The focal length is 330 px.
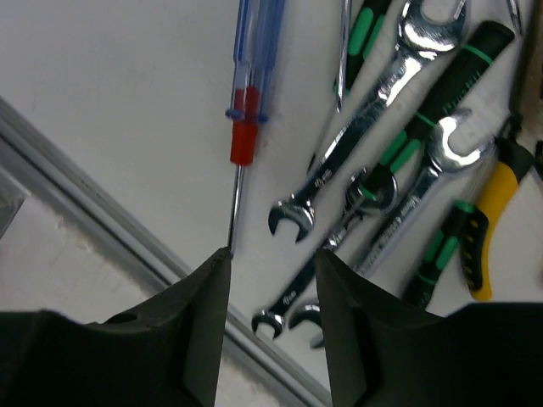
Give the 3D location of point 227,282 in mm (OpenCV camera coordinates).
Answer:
(-20, 32, 138)

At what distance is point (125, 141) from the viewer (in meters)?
0.214

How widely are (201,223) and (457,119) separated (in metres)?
0.165

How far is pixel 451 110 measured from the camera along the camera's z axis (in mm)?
164

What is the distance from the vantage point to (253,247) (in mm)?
226

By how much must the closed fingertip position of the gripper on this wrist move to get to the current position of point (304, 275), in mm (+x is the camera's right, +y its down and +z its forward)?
(21, 24, 75)

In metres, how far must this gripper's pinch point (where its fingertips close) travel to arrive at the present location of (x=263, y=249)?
0.077

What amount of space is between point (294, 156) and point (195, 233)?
0.291ft

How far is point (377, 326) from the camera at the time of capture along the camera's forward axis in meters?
0.062

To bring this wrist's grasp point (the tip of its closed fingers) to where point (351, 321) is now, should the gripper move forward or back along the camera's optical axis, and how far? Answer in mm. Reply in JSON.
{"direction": "back", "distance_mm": 72}

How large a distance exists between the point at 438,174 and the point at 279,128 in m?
0.093

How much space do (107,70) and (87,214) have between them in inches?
4.15

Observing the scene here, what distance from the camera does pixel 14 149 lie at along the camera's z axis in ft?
0.772

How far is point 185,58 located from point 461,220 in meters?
0.179

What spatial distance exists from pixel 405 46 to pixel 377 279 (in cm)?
13.8

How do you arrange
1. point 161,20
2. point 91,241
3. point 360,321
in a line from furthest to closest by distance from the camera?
point 91,241
point 161,20
point 360,321

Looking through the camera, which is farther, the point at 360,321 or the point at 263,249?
the point at 263,249

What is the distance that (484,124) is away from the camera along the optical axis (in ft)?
0.566

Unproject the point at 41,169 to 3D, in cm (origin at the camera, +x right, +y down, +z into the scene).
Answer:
(-16.8, -2.6, 23.7)

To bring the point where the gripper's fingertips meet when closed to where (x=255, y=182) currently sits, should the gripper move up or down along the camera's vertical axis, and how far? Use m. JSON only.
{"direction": "up", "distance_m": 0.038}

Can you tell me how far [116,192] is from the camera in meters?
0.231

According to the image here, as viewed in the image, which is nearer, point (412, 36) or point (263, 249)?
point (412, 36)

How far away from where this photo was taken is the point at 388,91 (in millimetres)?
174

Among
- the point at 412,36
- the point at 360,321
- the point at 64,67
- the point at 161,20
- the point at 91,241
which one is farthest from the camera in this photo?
the point at 91,241

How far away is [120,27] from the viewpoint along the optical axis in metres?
0.188

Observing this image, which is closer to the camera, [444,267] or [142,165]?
[444,267]

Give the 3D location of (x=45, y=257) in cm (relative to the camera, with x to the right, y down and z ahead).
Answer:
(-17.8, 4.0, 25.5)
